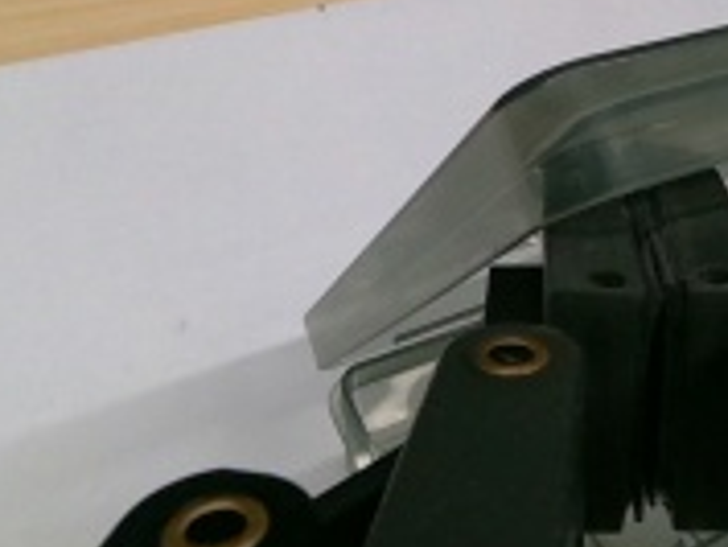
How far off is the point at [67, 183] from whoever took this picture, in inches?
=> 10.8 in.
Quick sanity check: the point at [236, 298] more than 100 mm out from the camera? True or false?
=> True.
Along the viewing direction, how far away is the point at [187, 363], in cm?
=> 24.1 cm.
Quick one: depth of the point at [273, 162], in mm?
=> 281 mm.
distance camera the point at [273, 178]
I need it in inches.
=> 10.9 in.
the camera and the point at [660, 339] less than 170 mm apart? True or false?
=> True.
